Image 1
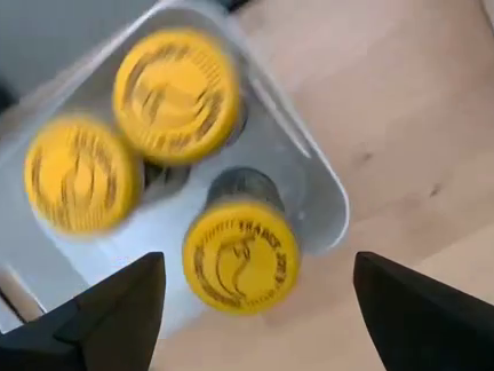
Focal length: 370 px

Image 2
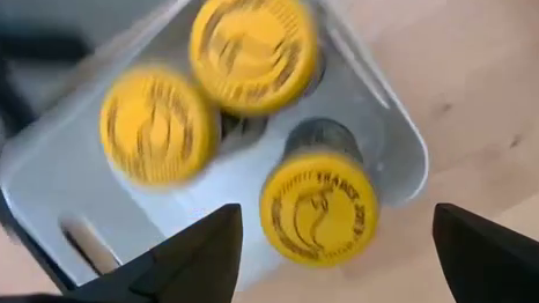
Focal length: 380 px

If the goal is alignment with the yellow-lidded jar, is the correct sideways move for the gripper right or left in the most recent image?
left
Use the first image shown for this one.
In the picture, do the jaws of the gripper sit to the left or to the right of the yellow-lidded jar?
right
